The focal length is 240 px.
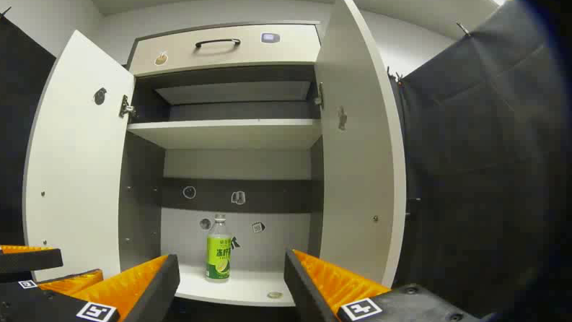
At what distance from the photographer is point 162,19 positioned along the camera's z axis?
1.476m

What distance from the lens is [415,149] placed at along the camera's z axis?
1054mm

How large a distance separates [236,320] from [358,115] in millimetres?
760

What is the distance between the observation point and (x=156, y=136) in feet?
1.735

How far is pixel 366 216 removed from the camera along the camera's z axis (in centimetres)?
26.6

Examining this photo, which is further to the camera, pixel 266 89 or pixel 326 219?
pixel 266 89

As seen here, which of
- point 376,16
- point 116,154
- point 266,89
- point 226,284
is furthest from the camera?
point 376,16

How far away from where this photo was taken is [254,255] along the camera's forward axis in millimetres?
650

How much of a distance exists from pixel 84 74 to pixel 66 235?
1.145 ft

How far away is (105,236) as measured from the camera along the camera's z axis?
1.162 ft

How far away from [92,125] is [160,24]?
1.847 metres

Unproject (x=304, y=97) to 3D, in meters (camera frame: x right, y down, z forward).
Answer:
(0.065, -0.229, 0.722)

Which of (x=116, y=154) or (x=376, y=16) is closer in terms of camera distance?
(x=116, y=154)

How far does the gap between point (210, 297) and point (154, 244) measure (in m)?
0.305

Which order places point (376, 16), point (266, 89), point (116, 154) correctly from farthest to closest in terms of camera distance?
1. point (376, 16)
2. point (266, 89)
3. point (116, 154)

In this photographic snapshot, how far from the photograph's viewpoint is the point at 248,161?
69.1 centimetres

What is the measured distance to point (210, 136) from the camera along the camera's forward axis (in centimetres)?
56.3

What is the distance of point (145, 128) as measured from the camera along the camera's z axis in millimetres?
464

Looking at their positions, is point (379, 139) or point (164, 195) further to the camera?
point (164, 195)

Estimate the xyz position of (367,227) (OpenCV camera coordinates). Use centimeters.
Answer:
(10.3, 8.9, 26.0)

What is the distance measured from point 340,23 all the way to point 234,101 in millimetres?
499

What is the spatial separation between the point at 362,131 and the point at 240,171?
1.541ft

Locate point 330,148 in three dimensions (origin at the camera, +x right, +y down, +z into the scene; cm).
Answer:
(8.4, -2.6, 42.7)
